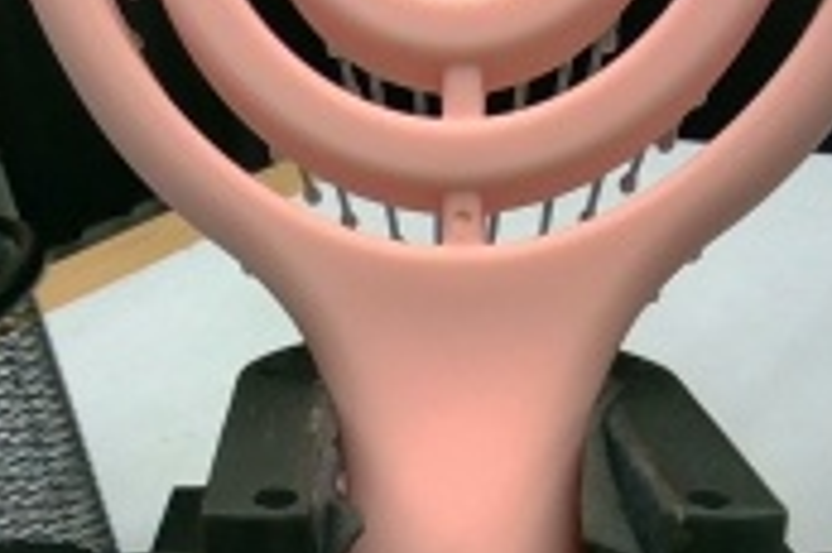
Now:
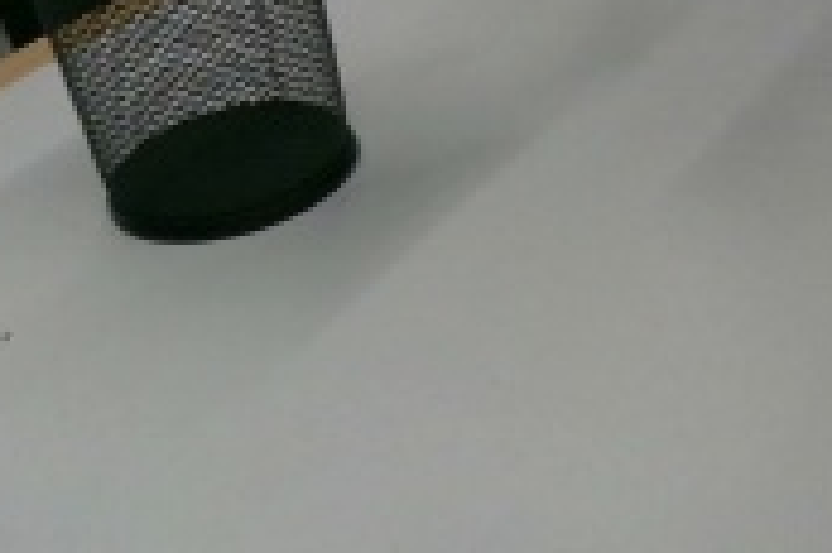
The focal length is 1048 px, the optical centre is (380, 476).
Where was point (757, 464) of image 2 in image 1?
out of view
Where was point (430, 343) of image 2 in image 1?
out of view
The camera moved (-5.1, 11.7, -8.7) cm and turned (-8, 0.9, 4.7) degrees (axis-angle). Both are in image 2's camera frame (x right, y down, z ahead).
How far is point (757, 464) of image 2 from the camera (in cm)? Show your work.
Same point in image 1: out of view, so can't triangulate
Depth: about 20.5 cm
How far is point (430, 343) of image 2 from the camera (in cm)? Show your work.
Same point in image 1: out of view, so can't triangulate
Depth: about 25.7 cm
